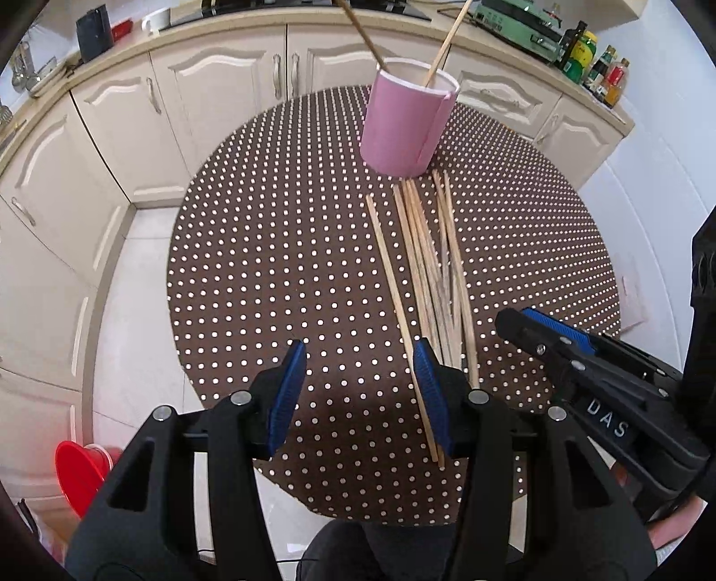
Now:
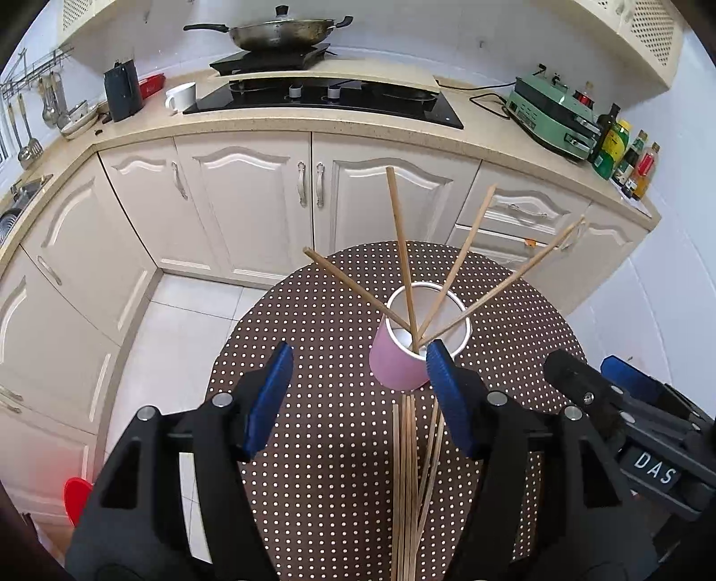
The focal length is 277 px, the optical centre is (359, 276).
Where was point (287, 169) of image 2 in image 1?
[263, 63]
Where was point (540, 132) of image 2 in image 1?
[506, 33]
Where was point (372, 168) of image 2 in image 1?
[346, 54]
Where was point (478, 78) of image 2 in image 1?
out of view
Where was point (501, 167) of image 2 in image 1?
[470, 52]
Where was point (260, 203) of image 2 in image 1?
[235, 102]
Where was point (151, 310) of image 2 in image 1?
[126, 248]
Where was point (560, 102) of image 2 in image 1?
[526, 9]
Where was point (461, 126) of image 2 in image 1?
[429, 19]
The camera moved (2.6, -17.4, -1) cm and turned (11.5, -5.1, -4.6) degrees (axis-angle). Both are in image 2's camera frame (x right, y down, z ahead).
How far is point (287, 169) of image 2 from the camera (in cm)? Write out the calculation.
Same point in image 1: (263, 63)
Lens distortion: too large to triangulate
Estimated depth ≈ 63.7 cm
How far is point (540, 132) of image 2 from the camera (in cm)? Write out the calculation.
Same point in image 1: (506, 33)
Lens distortion: too large to triangulate
Estimated depth ≈ 59.6 cm
